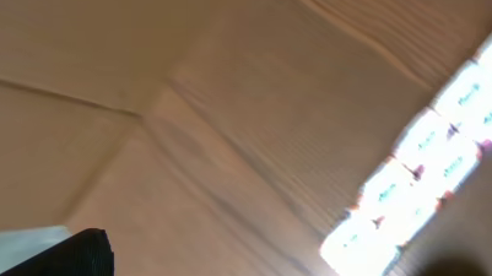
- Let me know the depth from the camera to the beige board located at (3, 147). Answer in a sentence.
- The camera sees the beige board located at (3, 147) at a depth of 42 centimeters.
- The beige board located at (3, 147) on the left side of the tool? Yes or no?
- Yes.
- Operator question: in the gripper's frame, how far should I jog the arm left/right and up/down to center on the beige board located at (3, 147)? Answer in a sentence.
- Aligning the claw with the beige board located at (3, 147) in the gripper's own frame takes 31 centimeters to the left and 15 centimeters down.
